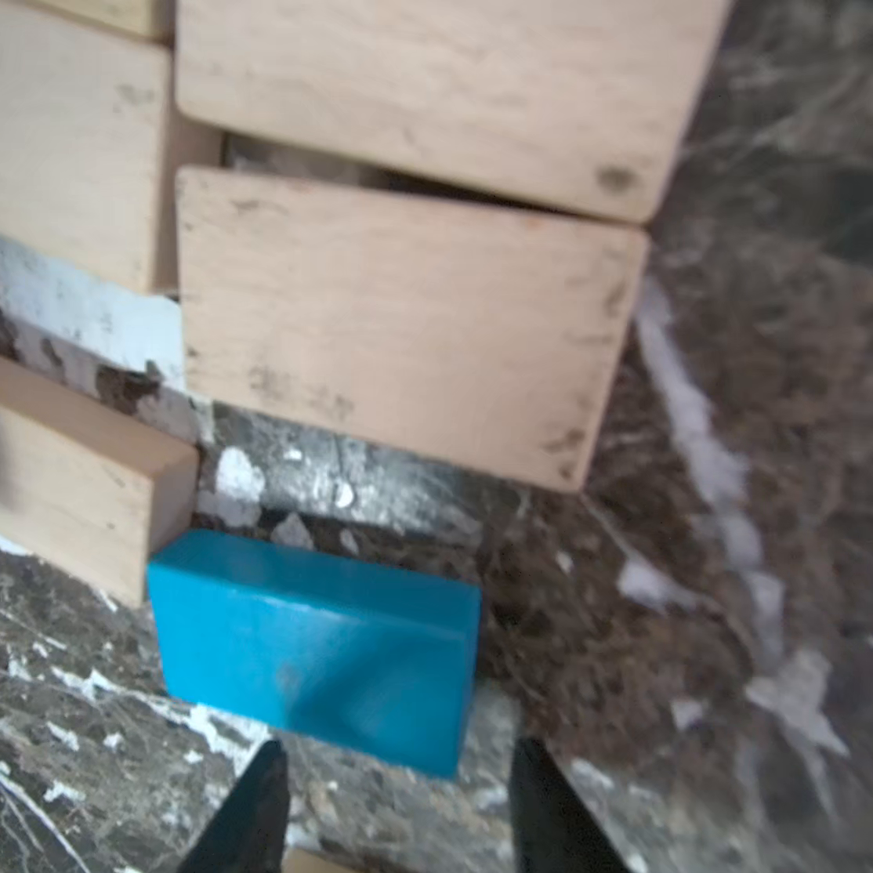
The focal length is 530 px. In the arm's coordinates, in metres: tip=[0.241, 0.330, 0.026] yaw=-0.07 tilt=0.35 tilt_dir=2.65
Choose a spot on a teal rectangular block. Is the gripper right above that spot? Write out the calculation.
Teal rectangular block: at (312, 651)
Where the gripper would land: (399, 773)
Gap right in the image: about -0.015 m
Gap up in the image: about 0.022 m
Image right, in the arm's axes = (cos(yaw), sin(yaw)) = (cos(-0.07), sin(-0.07)) = (0.998, -0.070)
Image up, in the arm's axes = (-sin(yaw), cos(yaw)) = (0.070, 0.998)
Move = gap right * image right + gap up * image up = -0.015 * (0.998, -0.070) + 0.022 * (0.070, 0.998) = (-0.013, 0.023) m
Target = tip + move = (0.241, 0.330) + (-0.013, 0.023) = (0.228, 0.353) m
Length of the move = sqrt((-0.013)^2 + 0.023^2) = 0.026 m
Lined up (within 0.02 m)? 0.026 >= 0.02, so no
